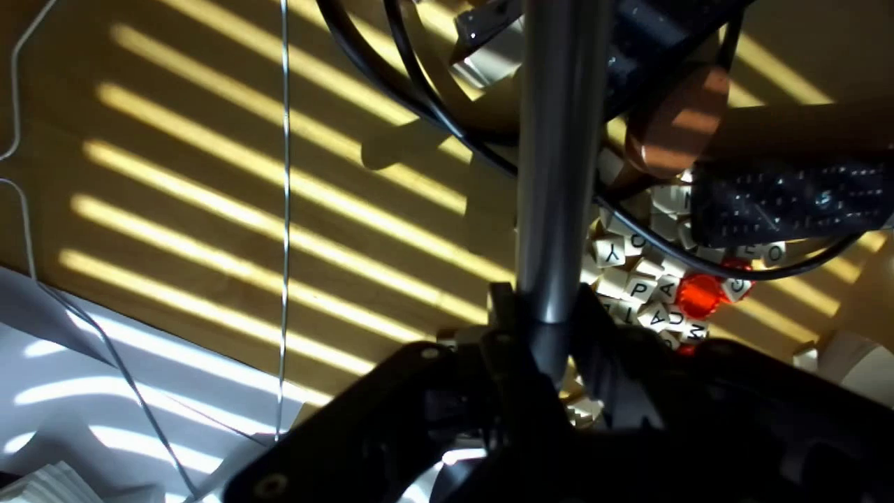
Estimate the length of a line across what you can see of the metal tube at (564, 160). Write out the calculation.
Real span ≈ 1.8 cm
Edges: (520, 159), (595, 162)
Span in the image = √((595 - 520)² + (162 - 159)²) = 75 px
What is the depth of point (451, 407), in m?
0.119
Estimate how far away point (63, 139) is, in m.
0.253
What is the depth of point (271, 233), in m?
0.284
